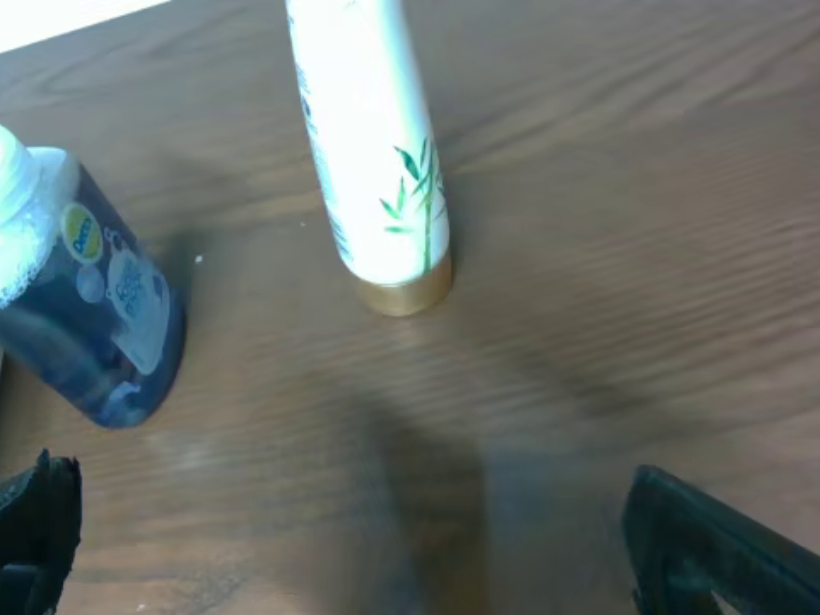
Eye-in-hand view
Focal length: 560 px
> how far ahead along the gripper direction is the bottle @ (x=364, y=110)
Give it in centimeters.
Approximately 11.0 centimeters.
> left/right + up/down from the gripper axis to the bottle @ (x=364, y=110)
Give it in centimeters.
Shift it 0.4 centimeters to the right and 5.5 centimeters up.
